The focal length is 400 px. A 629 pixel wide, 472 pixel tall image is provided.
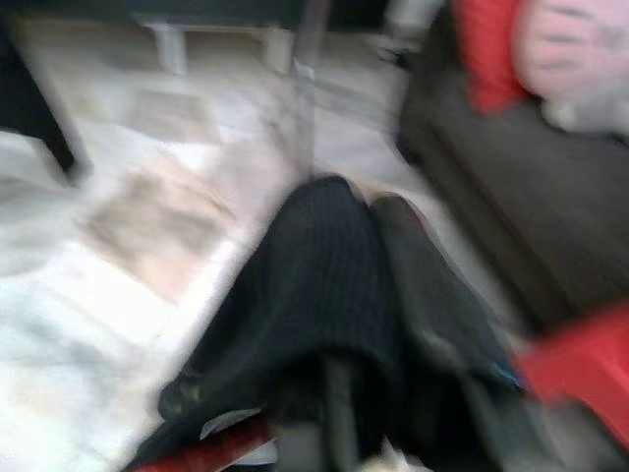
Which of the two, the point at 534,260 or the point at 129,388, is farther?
the point at 534,260

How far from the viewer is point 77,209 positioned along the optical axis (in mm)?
970

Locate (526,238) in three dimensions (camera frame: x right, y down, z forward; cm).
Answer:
(51.4, 2.2, 95.4)

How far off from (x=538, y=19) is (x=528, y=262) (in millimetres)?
538

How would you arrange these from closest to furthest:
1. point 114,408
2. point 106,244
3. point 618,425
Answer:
1. point 618,425
2. point 114,408
3. point 106,244

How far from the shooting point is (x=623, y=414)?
54.5 centimetres

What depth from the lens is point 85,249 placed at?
2.991ft

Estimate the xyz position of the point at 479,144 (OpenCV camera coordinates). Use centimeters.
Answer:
(42.3, -21.8, 101.0)

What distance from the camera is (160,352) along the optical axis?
31.79 inches

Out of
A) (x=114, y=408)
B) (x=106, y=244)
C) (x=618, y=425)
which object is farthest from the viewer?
(x=106, y=244)

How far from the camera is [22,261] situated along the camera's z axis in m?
0.865

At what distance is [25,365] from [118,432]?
0.223 m

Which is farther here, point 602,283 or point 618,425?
point 602,283

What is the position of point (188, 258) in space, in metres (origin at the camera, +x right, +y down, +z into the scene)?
(-0.302, 0.069, 0.954)

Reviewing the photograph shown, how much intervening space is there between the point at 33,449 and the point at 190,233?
516 mm

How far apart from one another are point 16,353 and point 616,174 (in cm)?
126.9

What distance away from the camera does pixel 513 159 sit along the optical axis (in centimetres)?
92.5

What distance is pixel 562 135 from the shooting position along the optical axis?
0.865 m

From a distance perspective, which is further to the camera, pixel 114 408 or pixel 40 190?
pixel 40 190

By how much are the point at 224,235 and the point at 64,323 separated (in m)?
0.393

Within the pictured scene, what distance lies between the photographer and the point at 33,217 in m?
0.932

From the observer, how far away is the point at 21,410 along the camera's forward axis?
70.0 cm

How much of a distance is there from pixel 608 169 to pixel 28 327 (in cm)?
124.4
